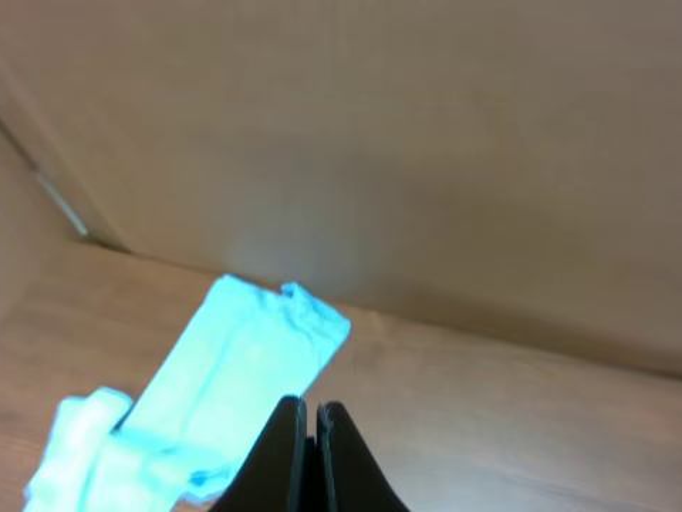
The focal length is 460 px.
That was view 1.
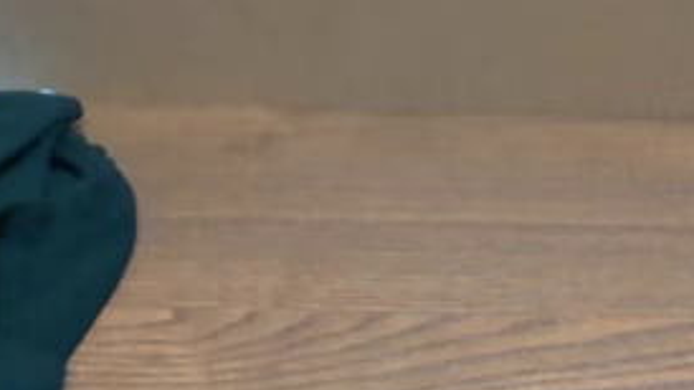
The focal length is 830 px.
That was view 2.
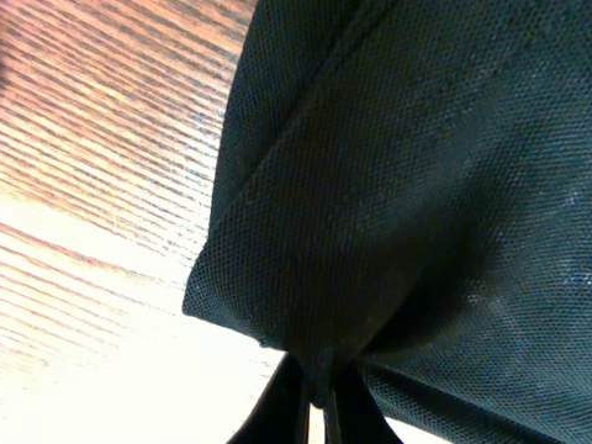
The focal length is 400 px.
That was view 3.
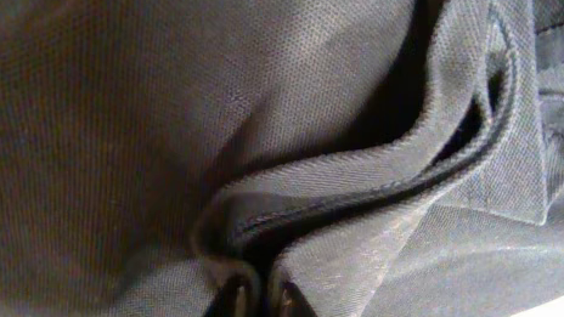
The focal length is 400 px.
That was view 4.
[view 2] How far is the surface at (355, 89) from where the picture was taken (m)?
0.619

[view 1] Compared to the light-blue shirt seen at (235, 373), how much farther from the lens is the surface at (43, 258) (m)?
0.092

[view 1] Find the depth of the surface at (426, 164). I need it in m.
0.391

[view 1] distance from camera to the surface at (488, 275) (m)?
0.498

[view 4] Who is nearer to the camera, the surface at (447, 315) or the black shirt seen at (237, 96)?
black shirt seen at (237, 96)

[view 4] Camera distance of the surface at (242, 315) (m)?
0.078

